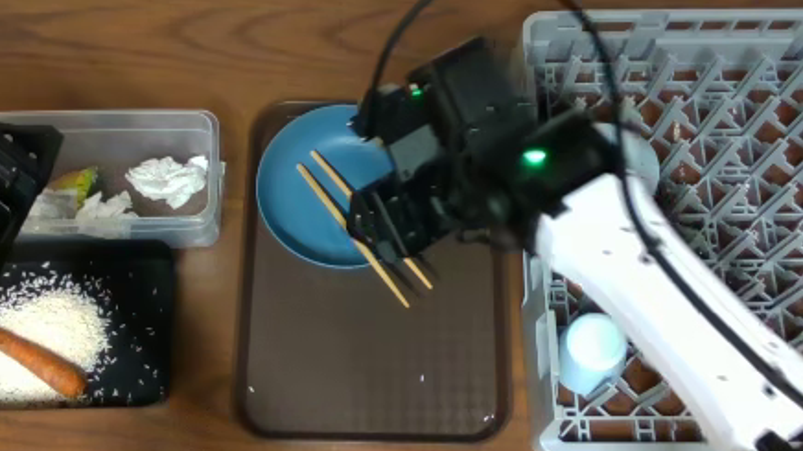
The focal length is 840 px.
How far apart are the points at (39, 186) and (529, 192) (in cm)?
34.3
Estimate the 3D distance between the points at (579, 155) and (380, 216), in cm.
20.5
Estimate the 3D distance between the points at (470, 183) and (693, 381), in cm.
19.1
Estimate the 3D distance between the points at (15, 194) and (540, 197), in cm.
37.2
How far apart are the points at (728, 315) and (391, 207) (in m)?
0.282
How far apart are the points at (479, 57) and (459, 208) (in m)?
0.117
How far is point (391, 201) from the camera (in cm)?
67.1
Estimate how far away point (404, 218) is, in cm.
67.5
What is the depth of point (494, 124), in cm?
57.5
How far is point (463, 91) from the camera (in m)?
0.569
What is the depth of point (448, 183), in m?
0.645
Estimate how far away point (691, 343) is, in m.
0.457
